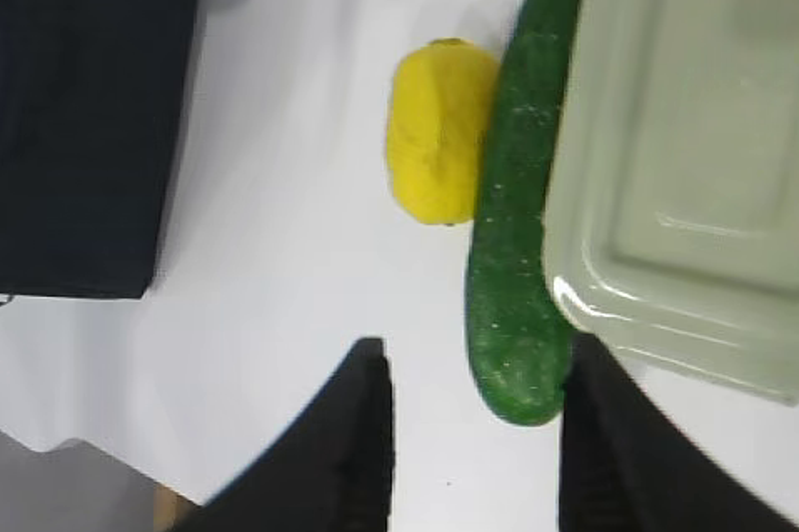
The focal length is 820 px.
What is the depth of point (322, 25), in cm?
38.8
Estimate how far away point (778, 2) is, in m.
0.197
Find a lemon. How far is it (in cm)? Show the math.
Pixel: (437, 130)
Edge pixels: (420, 221), (452, 39)
Size in the image = √((452 − 420)² + (221 − 39)²) = 185 px
Physical size ≈ 6.8 cm
Distance = focal length × physical size ÷ size in the image = 820 × 6.8 ÷ 185 = 30.1 cm
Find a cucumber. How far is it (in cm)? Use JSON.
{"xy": [521, 209], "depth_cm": 27.0}
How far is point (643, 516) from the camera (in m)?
0.074
